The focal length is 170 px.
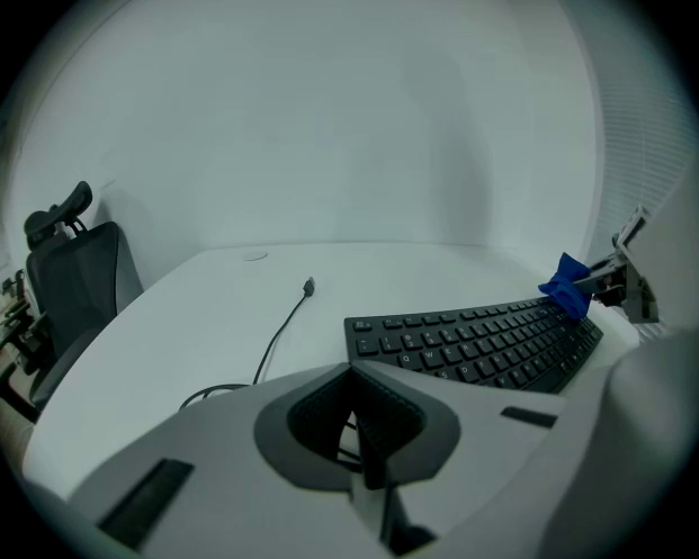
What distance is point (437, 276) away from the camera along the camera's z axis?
29.1cm

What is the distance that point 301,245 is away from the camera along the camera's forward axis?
0.423m

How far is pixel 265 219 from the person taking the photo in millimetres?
401

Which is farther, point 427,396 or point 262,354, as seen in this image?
point 262,354

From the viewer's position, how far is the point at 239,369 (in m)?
0.124

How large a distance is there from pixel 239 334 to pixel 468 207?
2.077 ft

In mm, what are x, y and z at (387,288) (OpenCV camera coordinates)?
(58, 14, 252)

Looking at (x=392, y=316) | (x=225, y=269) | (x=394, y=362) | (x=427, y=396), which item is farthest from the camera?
(x=225, y=269)

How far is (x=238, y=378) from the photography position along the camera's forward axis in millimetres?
116

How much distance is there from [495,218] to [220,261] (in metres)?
0.832

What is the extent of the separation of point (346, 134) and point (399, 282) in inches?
14.68

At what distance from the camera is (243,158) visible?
0.322 m

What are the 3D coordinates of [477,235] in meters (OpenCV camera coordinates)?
(0.435, -0.149, 0.484)

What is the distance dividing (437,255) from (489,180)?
347 millimetres

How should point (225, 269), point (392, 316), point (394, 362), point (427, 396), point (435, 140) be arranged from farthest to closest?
point (435, 140), point (225, 269), point (392, 316), point (394, 362), point (427, 396)

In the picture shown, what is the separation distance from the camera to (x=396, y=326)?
0.150m

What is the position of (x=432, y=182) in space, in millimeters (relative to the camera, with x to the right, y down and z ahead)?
(231, -270, 406)

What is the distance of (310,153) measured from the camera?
1.134 ft

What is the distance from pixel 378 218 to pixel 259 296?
35.1 cm

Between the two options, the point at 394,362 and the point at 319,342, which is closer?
the point at 394,362

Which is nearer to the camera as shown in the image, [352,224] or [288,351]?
[288,351]

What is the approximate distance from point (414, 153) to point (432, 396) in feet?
1.679

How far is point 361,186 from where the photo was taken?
0.397 metres
